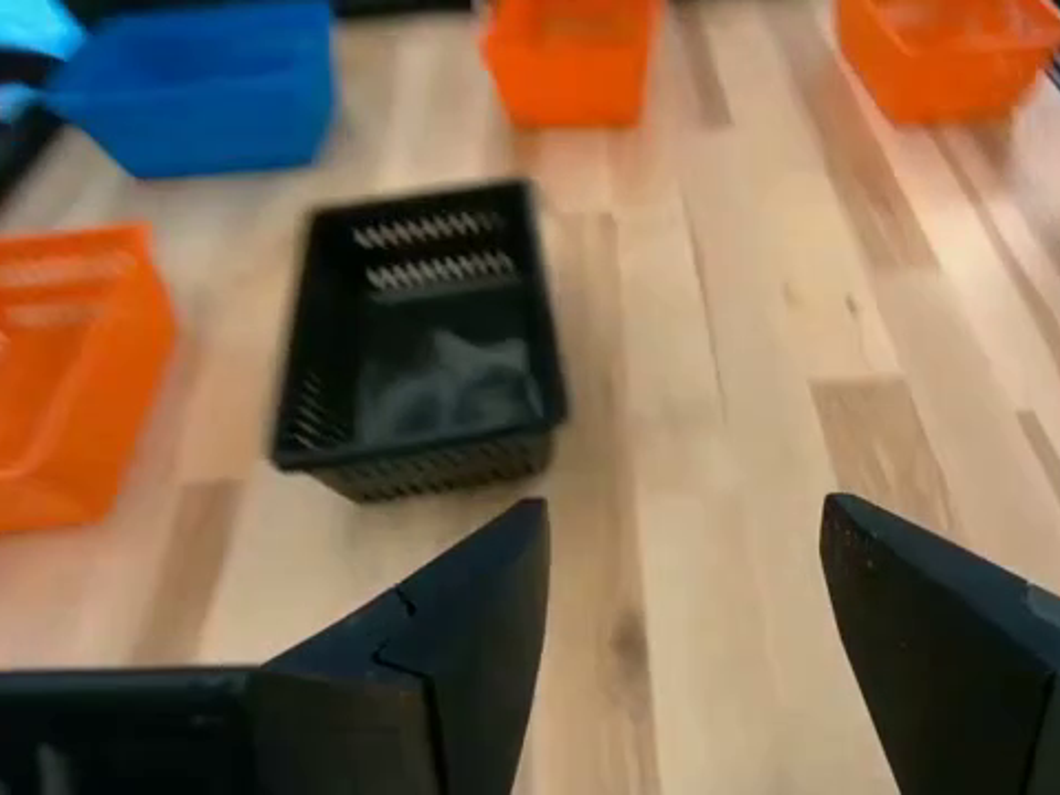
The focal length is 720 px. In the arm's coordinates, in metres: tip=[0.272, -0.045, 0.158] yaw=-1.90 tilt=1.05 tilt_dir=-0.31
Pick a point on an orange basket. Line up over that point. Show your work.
Orange basket: pixel (40, 321)
Spot straight below the gripper: (666, 790)
Error right in the picture ≈ -0.328 m
Error up in the picture ≈ 0.226 m
Picture right, in the arm's axes = (cos(yaw), sin(yaw)) = (cos(-1.90), sin(-1.90)) = (-0.323, -0.946)
Picture up, in the arm's axes = (-sin(yaw), cos(yaw)) = (0.946, -0.323)
Move = error right × picture right + error up × picture up = -0.328 × (-0.323, -0.946) + 0.226 × (0.946, -0.323) = (0.320, 0.237) m
Goal = tip + move = (0.272, -0.045) + (0.320, 0.237) = (0.592, 0.192) m
Distance to move = √(0.320² + 0.237²) = 0.398 m
Lined up already (within 0.02 m)? 0.398 ≥ 0.02, so no
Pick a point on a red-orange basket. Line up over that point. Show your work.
Red-orange basket: pixel (546, 69)
Spot straight below the gripper: (666, 790)
Error right in the picture ≈ -0.060 m
Error up in the picture ≈ 0.401 m
Picture right, in the arm's axes = (cos(yaw), sin(yaw)) = (cos(-1.90), sin(-1.90)) = (-0.323, -0.946)
Picture up, in the arm's axes = (-sin(yaw), cos(yaw)) = (0.946, -0.323)
Move = error right × picture right + error up × picture up = -0.060 × (-0.323, -0.946) + 0.401 × (0.946, -0.323) = (0.399, -0.073) m
Goal = tip + move = (0.272, -0.045) + (0.399, -0.073) = (0.671, -0.118) m
Distance to move = √(0.399² + (-0.073)²) = 0.406 m
Lined up already (within 0.02 m)? 0.406 ≥ 0.02, so no
